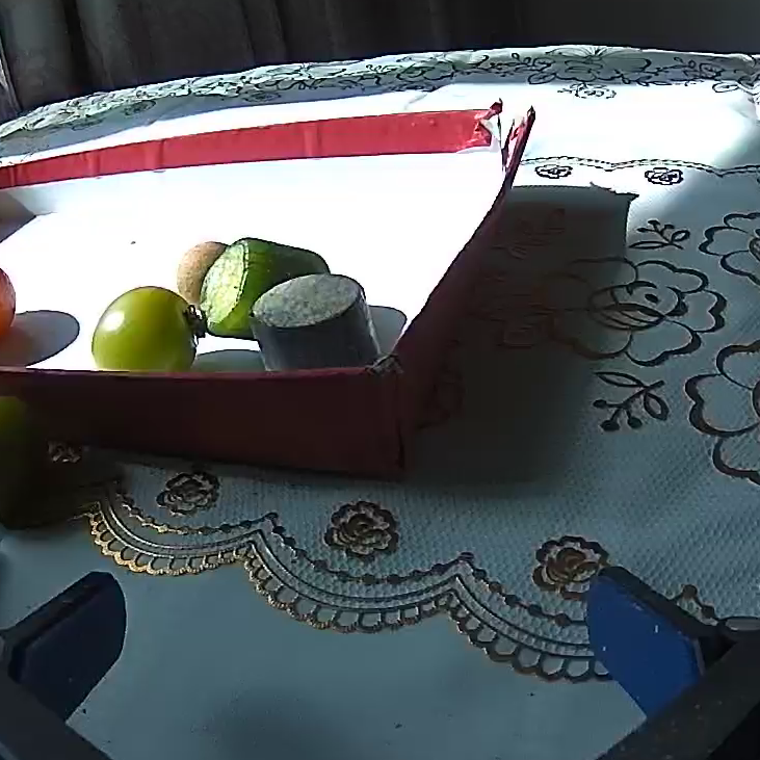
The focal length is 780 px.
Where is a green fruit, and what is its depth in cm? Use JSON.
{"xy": [258, 263], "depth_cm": 23.7}
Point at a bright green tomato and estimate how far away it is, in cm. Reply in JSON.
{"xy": [148, 329], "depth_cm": 23.4}
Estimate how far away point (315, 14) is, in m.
0.928
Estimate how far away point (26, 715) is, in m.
0.071
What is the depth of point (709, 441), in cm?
18.9
